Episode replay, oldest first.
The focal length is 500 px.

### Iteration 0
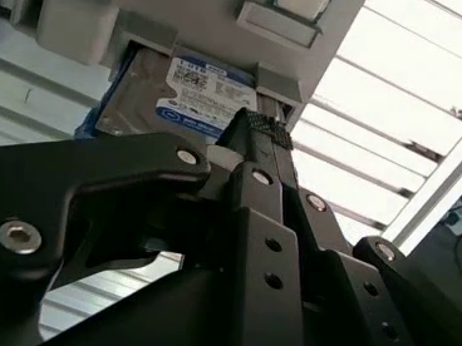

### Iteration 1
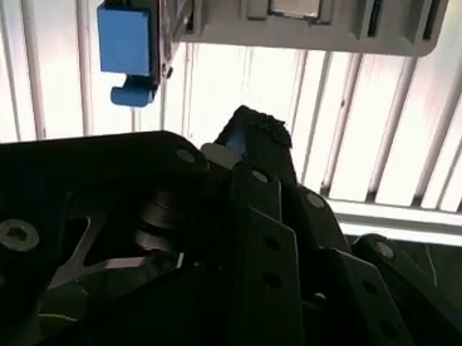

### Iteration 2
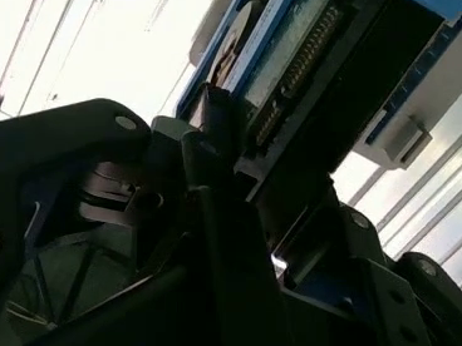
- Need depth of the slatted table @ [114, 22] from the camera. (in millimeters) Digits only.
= 389
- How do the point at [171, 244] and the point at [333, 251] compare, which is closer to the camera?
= point at [171, 244]
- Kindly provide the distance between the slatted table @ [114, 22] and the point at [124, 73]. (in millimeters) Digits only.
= 42
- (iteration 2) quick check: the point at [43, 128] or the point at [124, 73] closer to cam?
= point at [43, 128]
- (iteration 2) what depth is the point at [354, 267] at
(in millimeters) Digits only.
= 104
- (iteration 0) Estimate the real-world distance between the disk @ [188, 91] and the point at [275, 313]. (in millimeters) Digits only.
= 230
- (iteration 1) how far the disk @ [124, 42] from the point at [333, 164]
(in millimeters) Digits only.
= 253
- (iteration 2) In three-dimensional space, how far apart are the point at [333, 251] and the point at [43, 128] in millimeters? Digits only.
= 70
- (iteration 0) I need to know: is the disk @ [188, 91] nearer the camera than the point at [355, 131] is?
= yep
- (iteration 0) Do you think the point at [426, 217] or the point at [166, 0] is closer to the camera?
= point at [166, 0]
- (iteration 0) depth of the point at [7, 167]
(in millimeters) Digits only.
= 82
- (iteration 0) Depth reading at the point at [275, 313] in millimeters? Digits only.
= 76
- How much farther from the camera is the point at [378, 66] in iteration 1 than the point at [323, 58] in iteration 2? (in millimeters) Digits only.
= 254
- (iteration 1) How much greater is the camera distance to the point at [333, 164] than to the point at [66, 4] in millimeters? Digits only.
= 63
